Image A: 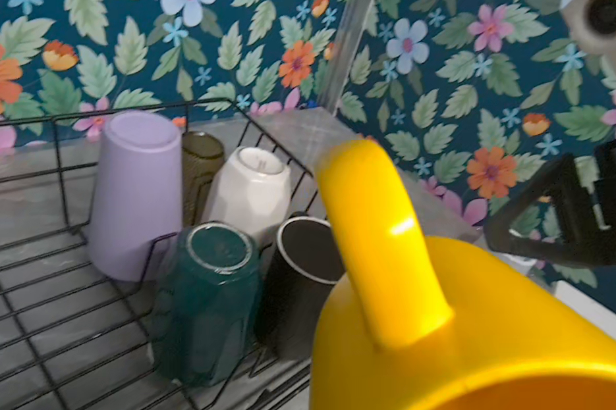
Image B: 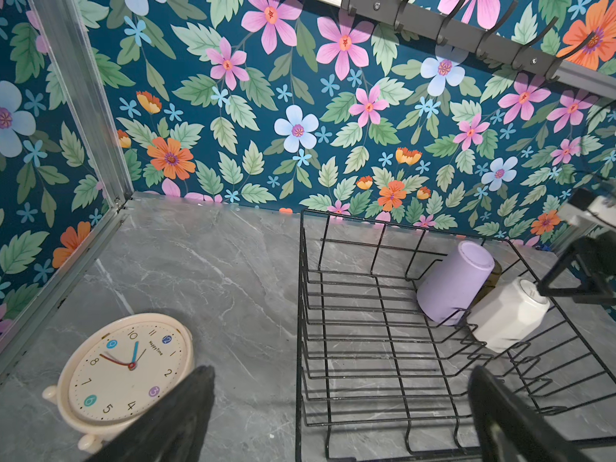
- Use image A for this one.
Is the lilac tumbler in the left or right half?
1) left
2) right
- 1)
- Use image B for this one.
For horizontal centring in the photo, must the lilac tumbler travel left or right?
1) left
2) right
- 1)
